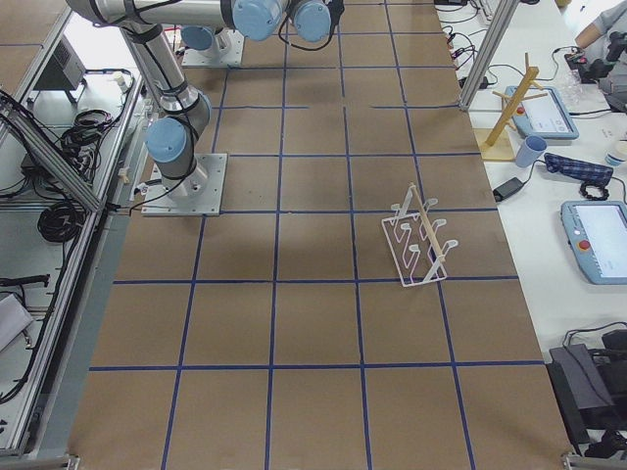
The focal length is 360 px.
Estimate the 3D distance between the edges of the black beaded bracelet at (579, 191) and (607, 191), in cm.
9.7
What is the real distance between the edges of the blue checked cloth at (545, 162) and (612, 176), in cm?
23.9
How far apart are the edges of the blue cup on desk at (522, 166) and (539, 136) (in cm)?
12.2
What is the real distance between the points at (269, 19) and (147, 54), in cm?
47.4
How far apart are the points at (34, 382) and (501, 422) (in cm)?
179.5
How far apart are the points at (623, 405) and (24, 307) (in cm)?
224.3
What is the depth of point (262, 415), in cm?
89.1
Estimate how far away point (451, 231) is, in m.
1.14
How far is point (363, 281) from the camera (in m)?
1.06
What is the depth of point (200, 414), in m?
0.89
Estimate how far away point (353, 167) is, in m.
1.27
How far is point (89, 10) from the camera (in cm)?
68.8
